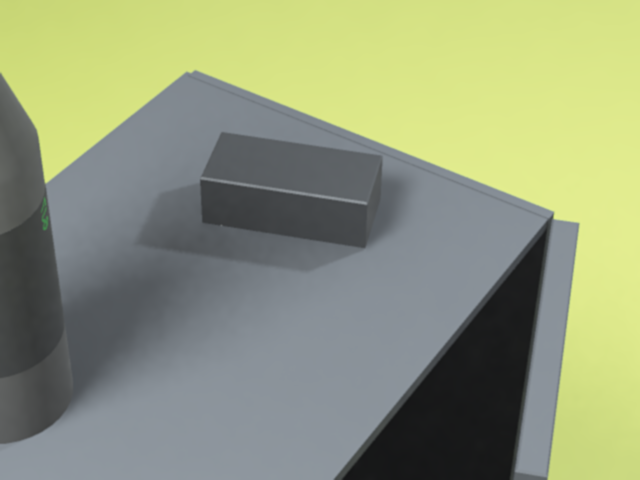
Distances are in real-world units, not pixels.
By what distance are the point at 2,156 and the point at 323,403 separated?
0.626 ft

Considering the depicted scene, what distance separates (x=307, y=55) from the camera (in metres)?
1.833

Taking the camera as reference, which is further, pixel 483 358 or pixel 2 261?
pixel 483 358

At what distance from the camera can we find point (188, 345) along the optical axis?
687 mm

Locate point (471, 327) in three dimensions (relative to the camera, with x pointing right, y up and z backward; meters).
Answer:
(0.085, -0.049, -0.836)

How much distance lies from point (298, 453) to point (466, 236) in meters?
0.165

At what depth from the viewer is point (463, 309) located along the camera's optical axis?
0.708 metres

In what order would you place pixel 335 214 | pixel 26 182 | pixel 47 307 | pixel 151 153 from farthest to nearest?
pixel 151 153
pixel 335 214
pixel 47 307
pixel 26 182

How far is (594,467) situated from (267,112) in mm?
650

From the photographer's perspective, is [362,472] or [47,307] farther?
[362,472]

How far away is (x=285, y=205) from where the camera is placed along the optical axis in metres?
0.732

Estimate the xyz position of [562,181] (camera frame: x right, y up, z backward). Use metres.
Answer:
(0.268, 0.065, -1.653)

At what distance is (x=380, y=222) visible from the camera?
755mm

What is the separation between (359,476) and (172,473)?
1.187ft

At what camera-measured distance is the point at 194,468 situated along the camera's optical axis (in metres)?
0.632

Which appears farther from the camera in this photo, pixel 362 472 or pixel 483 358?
pixel 362 472

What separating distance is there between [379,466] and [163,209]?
281 millimetres

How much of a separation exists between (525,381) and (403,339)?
0.168 m

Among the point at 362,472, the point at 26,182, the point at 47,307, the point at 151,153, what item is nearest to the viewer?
the point at 26,182

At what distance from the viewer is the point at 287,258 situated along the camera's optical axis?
73.3cm

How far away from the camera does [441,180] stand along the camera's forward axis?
2.561 ft

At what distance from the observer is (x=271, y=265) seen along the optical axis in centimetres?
72.9

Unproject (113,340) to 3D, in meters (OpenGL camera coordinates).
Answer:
(-0.095, -0.046, -0.689)
